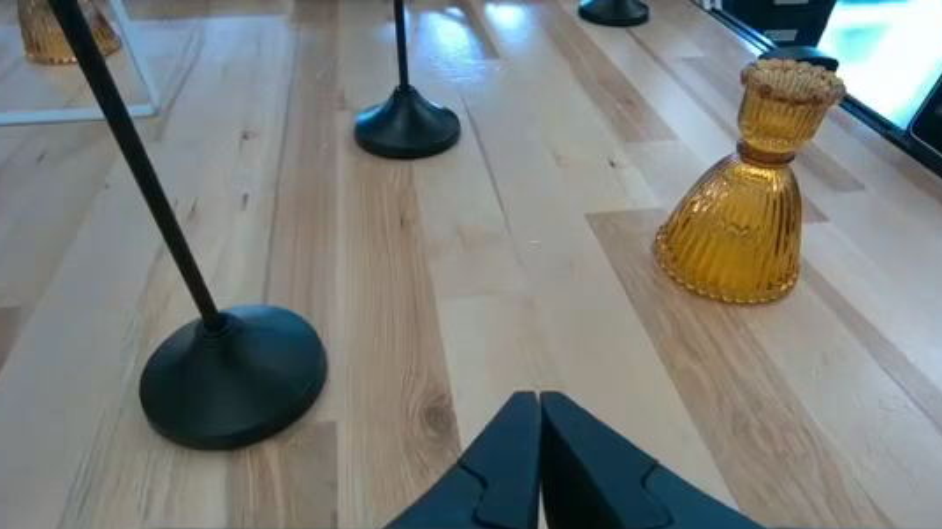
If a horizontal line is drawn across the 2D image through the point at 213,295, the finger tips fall below it.
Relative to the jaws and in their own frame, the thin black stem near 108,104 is 11.1 centimetres to the left, 5.9 centimetres up and 6.3 centimetres forward.
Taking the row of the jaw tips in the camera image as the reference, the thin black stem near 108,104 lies above it.
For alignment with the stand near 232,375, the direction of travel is left.
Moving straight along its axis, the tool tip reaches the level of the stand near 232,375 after 9.6 centimetres.
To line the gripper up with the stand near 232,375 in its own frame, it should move 10.6 centimetres to the left and 3.6 centimetres down.
